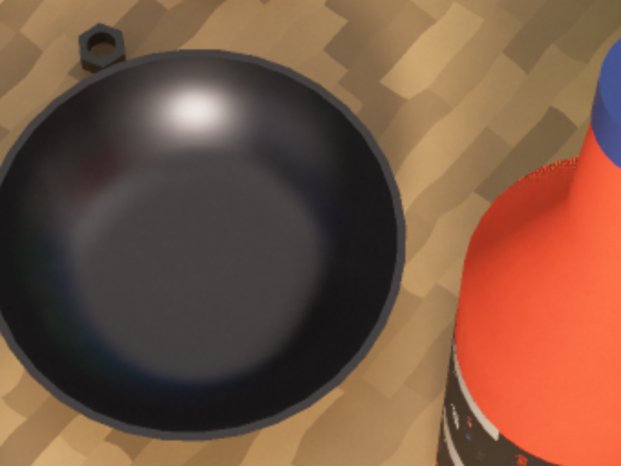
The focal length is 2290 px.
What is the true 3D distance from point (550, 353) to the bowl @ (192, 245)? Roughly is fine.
10 inches.
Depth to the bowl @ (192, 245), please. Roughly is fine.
31 inches.
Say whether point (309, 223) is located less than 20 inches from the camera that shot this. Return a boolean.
False
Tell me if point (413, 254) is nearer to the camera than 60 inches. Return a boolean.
True
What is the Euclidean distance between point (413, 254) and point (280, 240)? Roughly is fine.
2 inches.
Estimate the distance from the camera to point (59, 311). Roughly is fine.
31 inches.
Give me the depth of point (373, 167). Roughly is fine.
31 inches.
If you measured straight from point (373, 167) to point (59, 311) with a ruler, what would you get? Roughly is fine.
5 inches.
